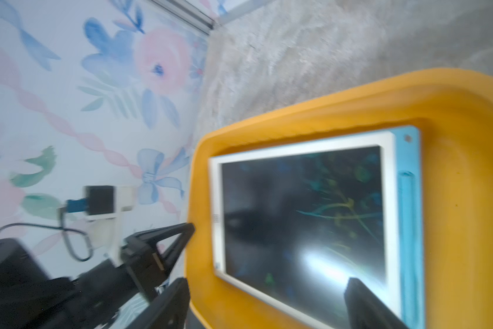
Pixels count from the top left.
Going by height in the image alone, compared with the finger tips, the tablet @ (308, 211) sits higher.
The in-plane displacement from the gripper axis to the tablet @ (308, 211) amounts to 3.9 centimeters right and 4.4 centimeters down.
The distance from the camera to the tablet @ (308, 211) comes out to 22.0 centimeters.
